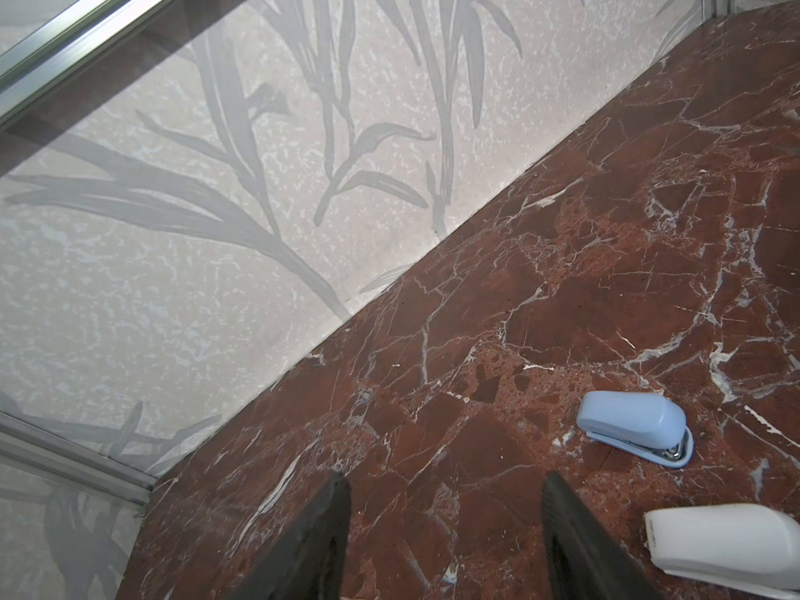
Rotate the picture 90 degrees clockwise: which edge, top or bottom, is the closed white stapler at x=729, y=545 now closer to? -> bottom
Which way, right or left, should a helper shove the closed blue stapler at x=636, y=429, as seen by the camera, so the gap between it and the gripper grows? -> right
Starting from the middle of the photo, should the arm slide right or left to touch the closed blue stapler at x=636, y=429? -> right
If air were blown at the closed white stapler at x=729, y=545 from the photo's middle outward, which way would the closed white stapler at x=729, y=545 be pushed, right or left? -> right
